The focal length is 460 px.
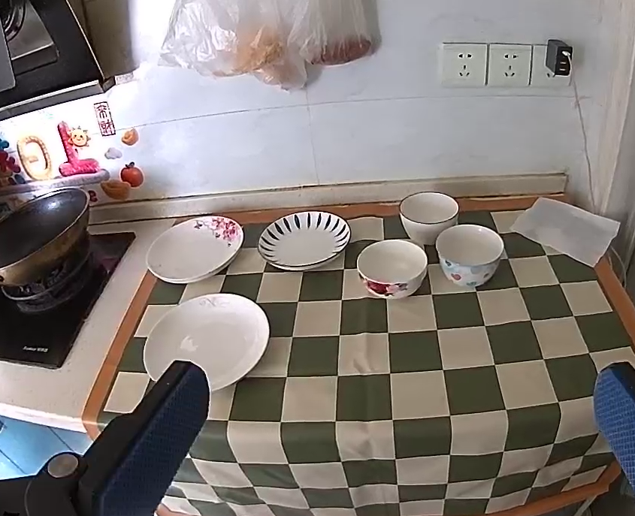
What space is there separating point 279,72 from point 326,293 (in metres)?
0.39

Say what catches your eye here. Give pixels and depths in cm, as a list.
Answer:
- checked tabletop [405, 399]: 60.0 cm

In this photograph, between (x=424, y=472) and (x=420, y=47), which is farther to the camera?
(x=420, y=47)

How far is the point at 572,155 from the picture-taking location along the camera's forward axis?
34.34 inches

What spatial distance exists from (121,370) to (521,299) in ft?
2.19

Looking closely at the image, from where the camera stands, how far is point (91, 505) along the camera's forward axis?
0.07 m

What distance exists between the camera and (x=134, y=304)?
32.77 inches

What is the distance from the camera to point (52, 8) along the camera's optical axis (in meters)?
0.65

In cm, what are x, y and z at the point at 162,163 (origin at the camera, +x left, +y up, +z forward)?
(35.5, 20.6, 99.8)

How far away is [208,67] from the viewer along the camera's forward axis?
72.1cm

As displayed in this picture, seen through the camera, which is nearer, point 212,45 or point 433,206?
point 212,45

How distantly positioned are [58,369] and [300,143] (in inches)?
25.46

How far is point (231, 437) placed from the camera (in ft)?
1.96

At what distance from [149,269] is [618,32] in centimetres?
97.8

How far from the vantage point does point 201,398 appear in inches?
4.18

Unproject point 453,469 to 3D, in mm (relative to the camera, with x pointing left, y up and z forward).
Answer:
(-184, -309, 601)

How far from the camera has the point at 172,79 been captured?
868mm

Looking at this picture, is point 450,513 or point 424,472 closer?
point 424,472
